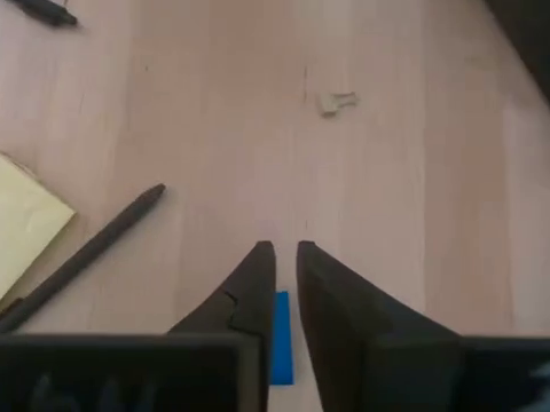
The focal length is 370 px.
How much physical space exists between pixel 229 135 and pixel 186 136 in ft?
0.09

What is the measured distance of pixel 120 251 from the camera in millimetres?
210

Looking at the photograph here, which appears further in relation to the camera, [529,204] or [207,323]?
[529,204]

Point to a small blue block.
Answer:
(280, 322)

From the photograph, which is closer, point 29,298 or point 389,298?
point 389,298

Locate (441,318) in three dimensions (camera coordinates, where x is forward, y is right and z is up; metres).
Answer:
(0.215, 0.092, -0.063)

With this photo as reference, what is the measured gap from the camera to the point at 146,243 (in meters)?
0.21

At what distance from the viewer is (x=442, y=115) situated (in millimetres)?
241

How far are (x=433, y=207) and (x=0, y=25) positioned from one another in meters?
0.30

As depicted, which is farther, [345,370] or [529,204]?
[529,204]

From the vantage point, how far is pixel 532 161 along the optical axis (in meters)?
0.24

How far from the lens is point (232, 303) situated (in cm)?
6.9

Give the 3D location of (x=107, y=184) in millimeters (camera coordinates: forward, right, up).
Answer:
(218, -101, 13)

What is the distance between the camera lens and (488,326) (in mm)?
216

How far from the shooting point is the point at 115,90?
230mm

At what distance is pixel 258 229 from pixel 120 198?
84 millimetres

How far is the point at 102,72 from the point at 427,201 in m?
0.22

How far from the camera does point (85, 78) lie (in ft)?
0.76
